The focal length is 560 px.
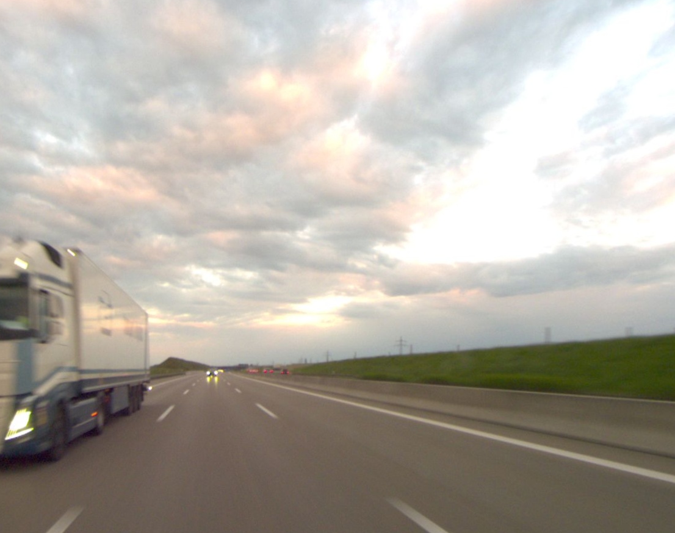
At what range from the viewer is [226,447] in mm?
11117

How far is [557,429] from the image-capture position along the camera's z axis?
12.0 m

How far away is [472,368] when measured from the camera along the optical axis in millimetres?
68090

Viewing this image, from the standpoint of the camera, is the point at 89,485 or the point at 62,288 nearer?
the point at 89,485

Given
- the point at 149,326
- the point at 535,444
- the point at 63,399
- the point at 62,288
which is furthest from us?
the point at 149,326

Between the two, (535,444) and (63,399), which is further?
(535,444)

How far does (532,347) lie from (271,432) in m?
55.1

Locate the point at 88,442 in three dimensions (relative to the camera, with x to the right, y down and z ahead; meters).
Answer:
(-5.71, 3.92, 11.41)

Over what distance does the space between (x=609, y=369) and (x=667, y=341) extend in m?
4.02

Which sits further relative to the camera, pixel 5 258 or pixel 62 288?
pixel 62 288

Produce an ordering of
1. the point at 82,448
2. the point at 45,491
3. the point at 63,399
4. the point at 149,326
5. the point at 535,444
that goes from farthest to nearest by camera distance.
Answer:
the point at 149,326 > the point at 535,444 > the point at 82,448 > the point at 63,399 > the point at 45,491

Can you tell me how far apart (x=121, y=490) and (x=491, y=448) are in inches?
290

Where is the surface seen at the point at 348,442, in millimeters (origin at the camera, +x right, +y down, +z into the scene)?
(170, 3744, 11864)

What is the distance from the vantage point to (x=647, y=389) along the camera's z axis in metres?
40.7

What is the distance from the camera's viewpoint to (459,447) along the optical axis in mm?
11360

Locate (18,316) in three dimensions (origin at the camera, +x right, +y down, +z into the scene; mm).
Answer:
(-5444, 736, 8558)

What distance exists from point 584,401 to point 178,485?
9.57 m

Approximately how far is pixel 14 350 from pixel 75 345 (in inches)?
101

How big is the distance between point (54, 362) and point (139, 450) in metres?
2.85

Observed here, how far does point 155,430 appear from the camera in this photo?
1367cm

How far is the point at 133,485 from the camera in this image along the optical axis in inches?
278

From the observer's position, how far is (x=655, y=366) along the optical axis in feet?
143

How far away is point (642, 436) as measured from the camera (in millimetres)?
10012
